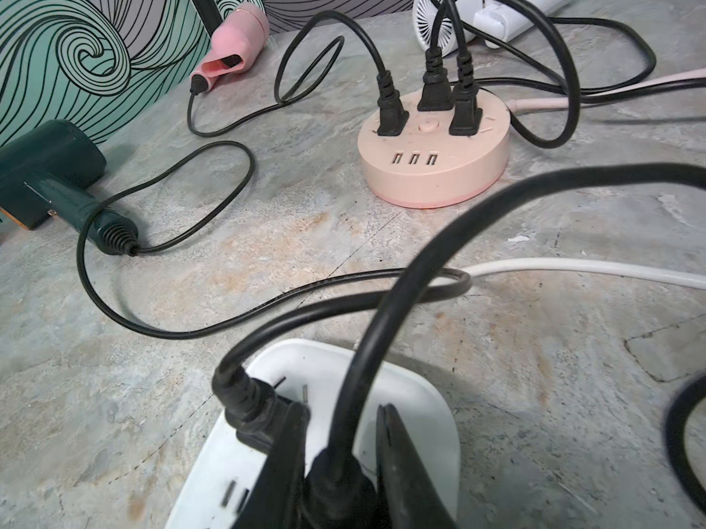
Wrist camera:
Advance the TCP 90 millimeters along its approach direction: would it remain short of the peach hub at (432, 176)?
Yes.
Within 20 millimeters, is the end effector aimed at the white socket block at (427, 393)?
No.
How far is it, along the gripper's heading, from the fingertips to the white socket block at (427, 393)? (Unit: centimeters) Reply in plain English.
The fingertips would draw level with the white socket block at (427, 393) after a forward move of 2 centimeters.
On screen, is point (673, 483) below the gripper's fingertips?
Yes.
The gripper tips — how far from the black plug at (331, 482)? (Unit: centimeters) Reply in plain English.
From the fingertips, the distance to the black plug at (331, 482) comes to 3 centimeters.
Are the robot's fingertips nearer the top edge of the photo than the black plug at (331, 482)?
Yes.
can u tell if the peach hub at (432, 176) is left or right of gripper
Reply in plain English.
The side of the gripper that the peach hub at (432, 176) is on is the right.
